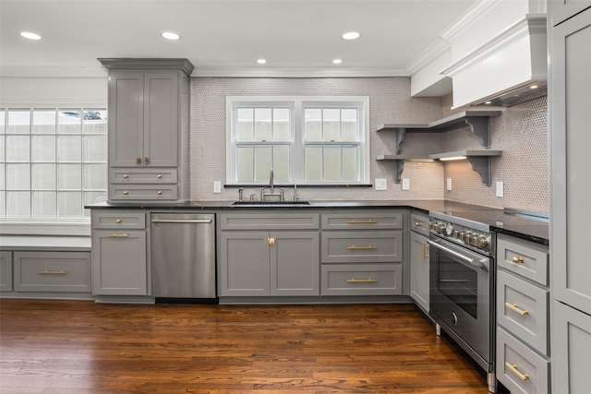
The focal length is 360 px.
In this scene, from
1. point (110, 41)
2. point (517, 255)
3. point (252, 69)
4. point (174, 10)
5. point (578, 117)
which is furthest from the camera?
point (252, 69)

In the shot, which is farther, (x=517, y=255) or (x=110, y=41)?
(x=110, y=41)

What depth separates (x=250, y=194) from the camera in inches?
157

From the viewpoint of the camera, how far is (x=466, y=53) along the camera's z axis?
270 cm

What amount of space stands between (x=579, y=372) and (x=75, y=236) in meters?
4.52

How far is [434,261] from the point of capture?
2744 mm

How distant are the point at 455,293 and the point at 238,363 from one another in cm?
150

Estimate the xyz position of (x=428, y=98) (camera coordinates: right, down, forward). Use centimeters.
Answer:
(149, -110, 403)

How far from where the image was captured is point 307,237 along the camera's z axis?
335cm

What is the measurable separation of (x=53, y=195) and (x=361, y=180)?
11.6ft

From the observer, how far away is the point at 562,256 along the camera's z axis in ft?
4.68

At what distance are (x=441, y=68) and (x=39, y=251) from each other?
423 centimetres

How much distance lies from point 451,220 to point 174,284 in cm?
249

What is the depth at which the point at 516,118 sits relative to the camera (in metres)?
2.77

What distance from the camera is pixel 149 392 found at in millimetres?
2020

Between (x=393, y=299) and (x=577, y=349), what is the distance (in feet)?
6.93

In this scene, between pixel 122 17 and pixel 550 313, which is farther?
pixel 122 17

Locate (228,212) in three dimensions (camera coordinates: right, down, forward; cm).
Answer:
(-62, 15, 335)

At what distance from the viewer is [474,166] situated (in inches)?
123

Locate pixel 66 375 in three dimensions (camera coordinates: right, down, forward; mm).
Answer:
(-1395, 1088, 2207)

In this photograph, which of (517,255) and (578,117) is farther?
(517,255)

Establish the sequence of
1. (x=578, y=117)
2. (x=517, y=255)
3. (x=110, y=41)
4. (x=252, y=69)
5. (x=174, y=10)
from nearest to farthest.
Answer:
(x=578, y=117)
(x=517, y=255)
(x=174, y=10)
(x=110, y=41)
(x=252, y=69)

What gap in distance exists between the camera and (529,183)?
2.62m
